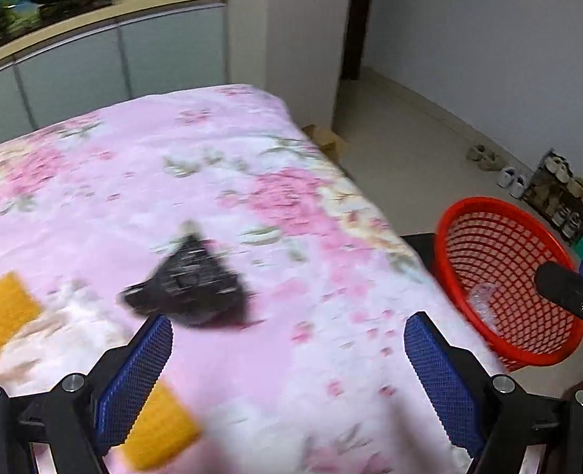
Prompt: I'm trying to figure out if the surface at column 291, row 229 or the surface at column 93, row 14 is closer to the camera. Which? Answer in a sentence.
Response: The surface at column 291, row 229 is nearer.

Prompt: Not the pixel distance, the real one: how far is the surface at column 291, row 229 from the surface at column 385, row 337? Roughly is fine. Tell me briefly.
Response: Roughly 11 cm in a straight line.

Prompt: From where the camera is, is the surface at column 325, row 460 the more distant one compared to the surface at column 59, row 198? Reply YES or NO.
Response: NO

